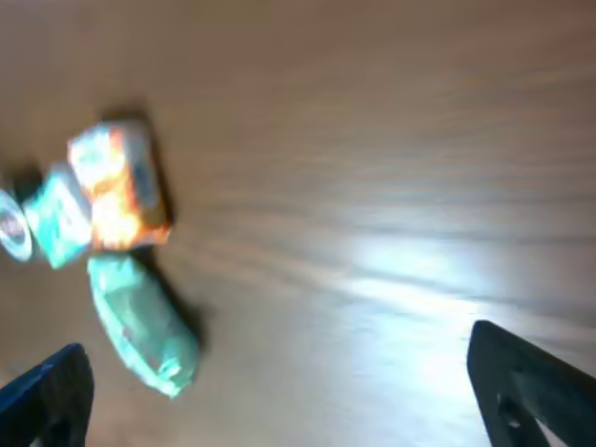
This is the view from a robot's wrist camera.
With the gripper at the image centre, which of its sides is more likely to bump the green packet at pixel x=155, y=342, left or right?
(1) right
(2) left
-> (2)
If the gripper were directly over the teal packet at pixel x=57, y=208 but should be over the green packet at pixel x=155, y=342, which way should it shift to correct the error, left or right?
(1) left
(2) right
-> (2)
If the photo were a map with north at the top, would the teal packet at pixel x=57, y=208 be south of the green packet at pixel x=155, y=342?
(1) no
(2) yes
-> (1)
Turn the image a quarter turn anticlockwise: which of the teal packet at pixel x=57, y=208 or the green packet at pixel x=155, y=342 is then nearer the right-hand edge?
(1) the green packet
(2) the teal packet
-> (1)
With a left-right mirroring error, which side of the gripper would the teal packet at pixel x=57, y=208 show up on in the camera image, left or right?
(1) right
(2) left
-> (1)
